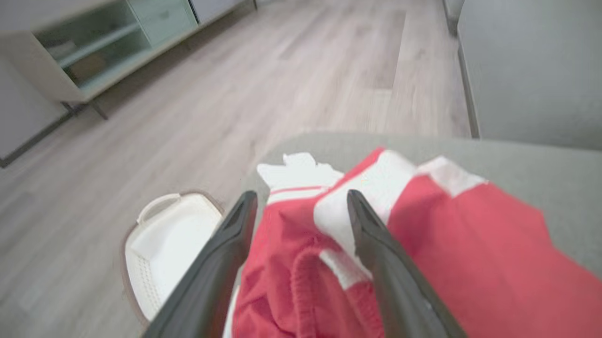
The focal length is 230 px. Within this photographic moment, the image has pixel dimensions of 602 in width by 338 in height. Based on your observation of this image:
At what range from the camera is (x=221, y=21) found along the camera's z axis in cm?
224.3

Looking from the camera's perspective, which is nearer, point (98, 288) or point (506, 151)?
point (506, 151)

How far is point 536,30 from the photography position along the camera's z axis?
1.716ft

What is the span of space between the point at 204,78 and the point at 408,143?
1.49 m

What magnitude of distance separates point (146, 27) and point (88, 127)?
702 millimetres

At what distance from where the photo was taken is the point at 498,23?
0.67 meters

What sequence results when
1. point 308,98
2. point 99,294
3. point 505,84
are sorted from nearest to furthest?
point 505,84
point 99,294
point 308,98

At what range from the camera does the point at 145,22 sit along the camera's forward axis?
135.8 centimetres

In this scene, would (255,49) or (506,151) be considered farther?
(255,49)

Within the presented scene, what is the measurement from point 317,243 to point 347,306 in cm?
3.7

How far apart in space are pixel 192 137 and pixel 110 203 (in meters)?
0.42

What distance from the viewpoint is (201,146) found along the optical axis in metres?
1.00

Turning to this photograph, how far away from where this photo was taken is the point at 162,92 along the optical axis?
1.41m

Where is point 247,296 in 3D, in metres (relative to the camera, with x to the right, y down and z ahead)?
(-0.035, 0.077, 0.150)

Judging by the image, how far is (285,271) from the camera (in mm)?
139

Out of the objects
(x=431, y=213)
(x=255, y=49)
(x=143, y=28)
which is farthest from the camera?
(x=255, y=49)

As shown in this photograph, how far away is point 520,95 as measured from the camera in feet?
1.56

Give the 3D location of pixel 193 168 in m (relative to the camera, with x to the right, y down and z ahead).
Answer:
(-0.431, -0.043, 0.921)

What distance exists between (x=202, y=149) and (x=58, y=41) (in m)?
1.11

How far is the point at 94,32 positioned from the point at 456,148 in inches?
78.17

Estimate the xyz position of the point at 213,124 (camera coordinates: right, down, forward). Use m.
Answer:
(-0.420, -0.266, 1.100)

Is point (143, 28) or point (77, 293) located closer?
point (77, 293)

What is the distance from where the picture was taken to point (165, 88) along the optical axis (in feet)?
4.74
